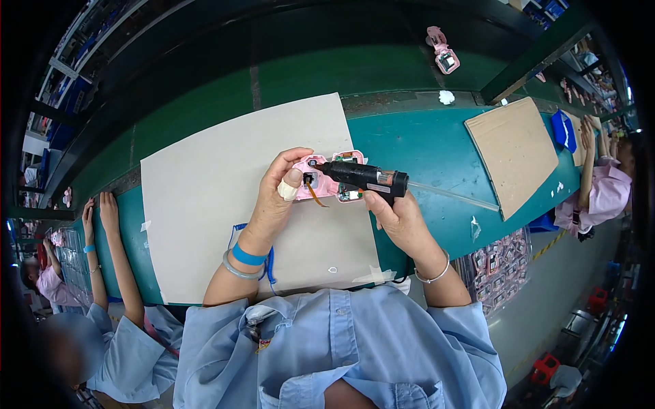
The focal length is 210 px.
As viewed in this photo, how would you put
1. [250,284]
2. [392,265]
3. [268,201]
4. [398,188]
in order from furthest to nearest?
[392,265]
[250,284]
[268,201]
[398,188]

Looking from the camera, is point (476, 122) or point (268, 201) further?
point (476, 122)

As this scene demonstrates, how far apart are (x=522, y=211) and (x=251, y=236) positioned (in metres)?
0.595

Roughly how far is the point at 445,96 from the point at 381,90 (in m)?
0.153

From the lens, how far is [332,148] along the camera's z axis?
0.363 meters

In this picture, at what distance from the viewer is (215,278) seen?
0.283 metres

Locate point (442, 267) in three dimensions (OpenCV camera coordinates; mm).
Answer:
(166, 101, 264)

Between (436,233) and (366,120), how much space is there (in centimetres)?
25.0

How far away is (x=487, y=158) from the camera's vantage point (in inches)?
13.89

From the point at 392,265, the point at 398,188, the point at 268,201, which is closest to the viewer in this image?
the point at 398,188

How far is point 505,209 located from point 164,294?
815 millimetres

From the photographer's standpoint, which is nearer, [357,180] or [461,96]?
[357,180]

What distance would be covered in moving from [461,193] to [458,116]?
0.569 feet

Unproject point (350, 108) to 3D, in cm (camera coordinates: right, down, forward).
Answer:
(3.9, -17.1, 37.0)

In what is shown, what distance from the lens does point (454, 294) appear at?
10.70 inches

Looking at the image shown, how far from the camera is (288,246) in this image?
349mm

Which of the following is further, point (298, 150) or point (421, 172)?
point (421, 172)

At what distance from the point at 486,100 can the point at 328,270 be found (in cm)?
53.6

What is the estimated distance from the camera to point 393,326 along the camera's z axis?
0.231m

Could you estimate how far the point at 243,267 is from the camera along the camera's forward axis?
11.29 inches

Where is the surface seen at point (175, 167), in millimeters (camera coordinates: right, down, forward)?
(-328, -66, 356)

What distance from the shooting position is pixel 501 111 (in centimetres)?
36.5

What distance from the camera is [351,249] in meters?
0.351
